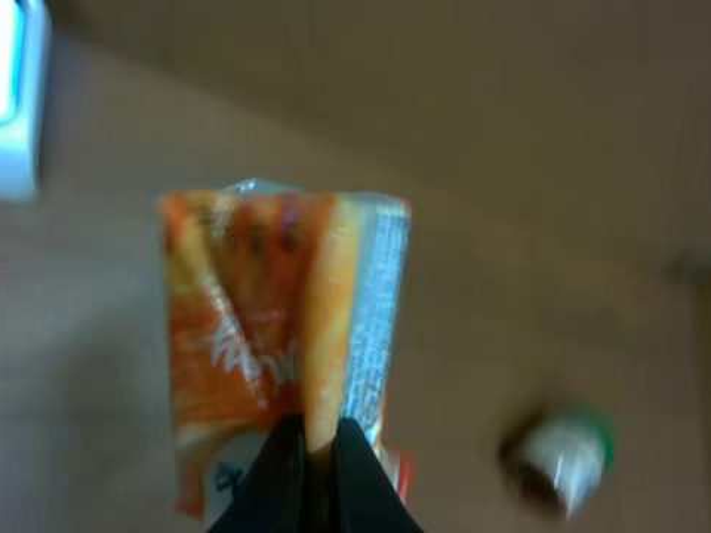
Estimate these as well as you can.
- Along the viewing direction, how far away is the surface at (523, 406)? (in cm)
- 49.0 cm
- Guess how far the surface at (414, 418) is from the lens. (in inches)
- 16.9 in
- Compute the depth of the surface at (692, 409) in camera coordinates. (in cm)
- 61.7 cm
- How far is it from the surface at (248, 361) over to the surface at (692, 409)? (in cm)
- 69.9 cm
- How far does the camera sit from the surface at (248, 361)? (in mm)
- 95 mm
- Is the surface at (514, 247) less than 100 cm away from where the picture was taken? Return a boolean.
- true
